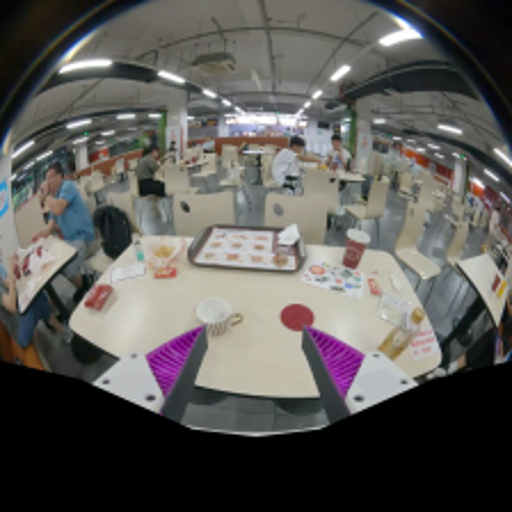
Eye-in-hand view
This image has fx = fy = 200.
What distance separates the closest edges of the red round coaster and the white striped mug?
9.8 cm
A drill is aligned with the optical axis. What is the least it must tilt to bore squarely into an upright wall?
34 degrees
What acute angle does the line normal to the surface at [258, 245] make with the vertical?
2 degrees
